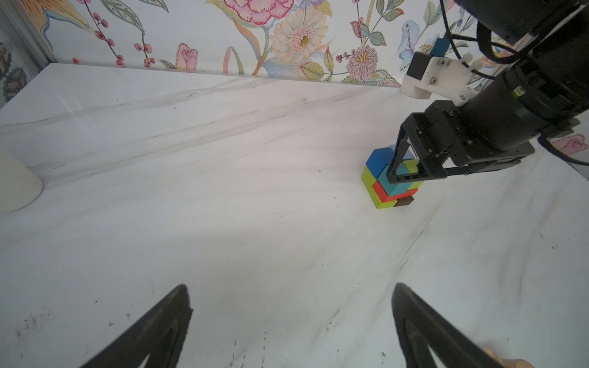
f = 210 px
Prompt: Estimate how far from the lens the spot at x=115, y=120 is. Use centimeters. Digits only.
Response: 34.4

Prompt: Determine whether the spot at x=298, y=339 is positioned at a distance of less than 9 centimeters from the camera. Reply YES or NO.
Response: NO

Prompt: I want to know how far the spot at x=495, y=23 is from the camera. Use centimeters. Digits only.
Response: 15.7

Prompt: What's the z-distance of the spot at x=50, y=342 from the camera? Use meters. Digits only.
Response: 0.179

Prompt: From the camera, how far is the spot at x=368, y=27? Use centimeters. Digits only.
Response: 51.7

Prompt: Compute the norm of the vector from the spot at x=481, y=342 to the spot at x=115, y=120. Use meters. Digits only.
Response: 0.578

